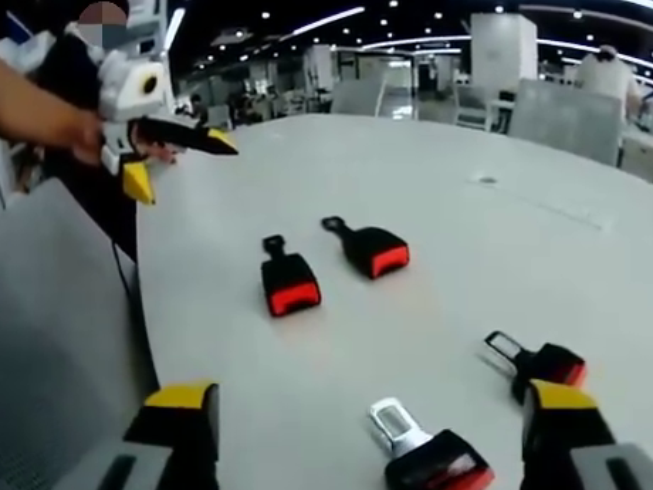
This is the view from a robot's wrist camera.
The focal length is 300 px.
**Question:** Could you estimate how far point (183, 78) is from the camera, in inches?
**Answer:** 202.5 inches

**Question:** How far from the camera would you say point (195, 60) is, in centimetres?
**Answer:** 504.1 centimetres

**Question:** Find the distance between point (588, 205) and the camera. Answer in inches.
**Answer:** 16.2 inches

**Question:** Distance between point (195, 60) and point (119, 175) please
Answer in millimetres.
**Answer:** 6694 millimetres

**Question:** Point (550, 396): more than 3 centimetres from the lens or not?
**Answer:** Yes

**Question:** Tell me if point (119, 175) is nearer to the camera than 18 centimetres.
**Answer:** No

